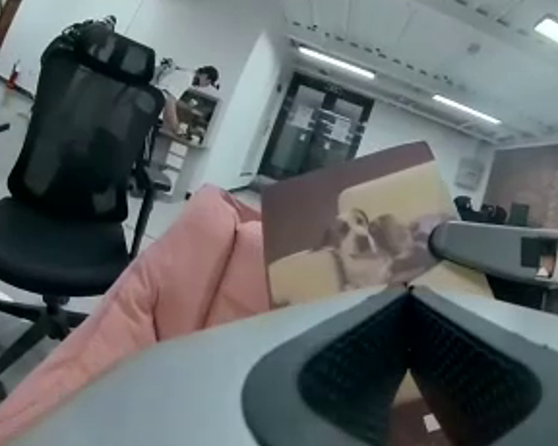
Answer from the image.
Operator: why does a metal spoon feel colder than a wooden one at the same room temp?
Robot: Metal conducts heat away from your hand faster than wood does.
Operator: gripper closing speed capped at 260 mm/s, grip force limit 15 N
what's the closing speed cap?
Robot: 260 mm/s
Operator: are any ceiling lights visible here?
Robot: Yes, there are lit strip lights on the ceiling.
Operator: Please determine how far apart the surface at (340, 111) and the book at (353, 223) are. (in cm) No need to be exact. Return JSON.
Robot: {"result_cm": 519}
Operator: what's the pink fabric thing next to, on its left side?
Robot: It's next to a black office chair.
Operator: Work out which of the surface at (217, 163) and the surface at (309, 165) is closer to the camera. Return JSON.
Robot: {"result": "surface at (217, 163)"}
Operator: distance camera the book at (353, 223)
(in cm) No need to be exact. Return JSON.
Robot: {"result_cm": 23}
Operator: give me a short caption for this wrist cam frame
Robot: Gripper camera view in an office
